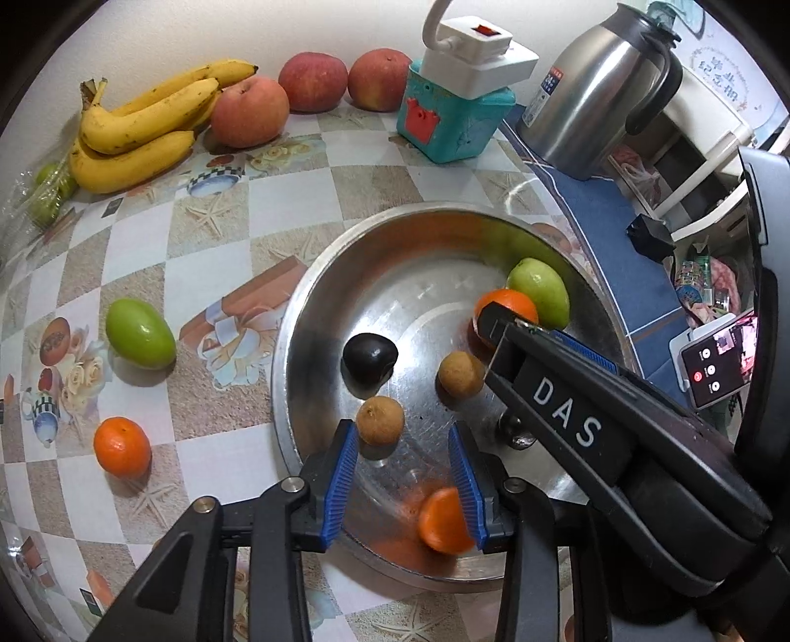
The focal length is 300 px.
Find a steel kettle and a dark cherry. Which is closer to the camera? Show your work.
Steel kettle: pixel (574, 121), depth ≈ 23.7 cm
Dark cherry: pixel (369, 355), depth ≈ 15.2 cm
Depths: 15.2 < 23.7
Closer: dark cherry
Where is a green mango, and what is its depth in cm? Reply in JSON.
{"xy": [143, 335], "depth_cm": 12.0}
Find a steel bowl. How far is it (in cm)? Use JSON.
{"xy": [407, 275], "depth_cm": 19.0}
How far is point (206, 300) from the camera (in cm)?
16.0
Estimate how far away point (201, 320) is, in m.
0.156
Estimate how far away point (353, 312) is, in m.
0.172
